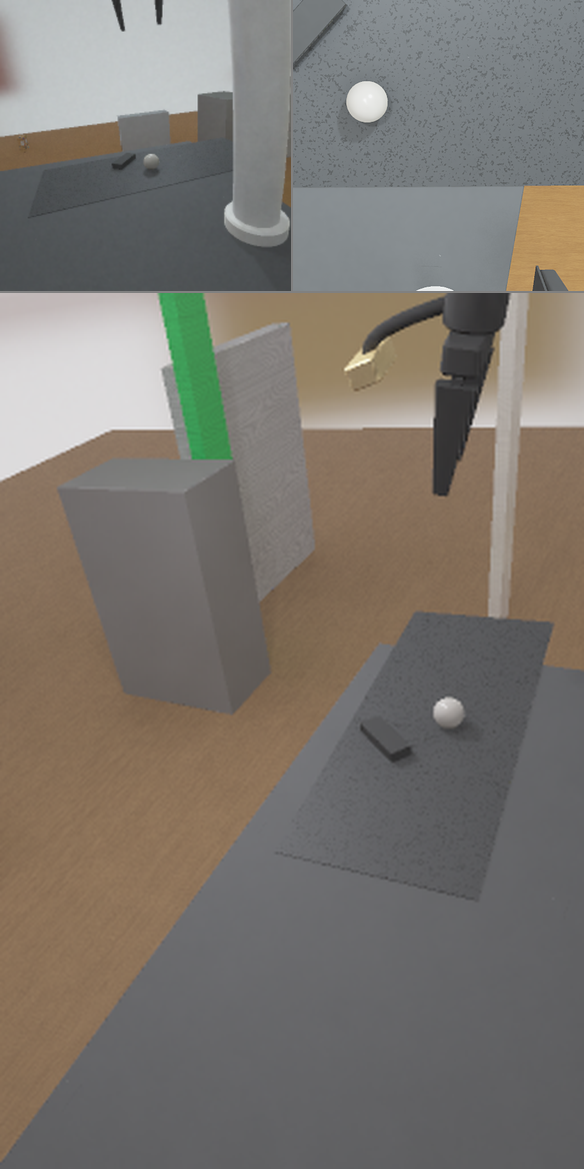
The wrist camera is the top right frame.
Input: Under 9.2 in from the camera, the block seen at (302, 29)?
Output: No
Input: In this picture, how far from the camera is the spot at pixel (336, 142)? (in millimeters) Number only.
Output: 434
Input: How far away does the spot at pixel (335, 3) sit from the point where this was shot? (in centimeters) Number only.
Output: 38.2
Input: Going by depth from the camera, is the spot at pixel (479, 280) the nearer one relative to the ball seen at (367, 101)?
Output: No
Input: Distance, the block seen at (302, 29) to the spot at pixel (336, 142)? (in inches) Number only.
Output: 4.6
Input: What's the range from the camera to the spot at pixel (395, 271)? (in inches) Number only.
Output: 19.3
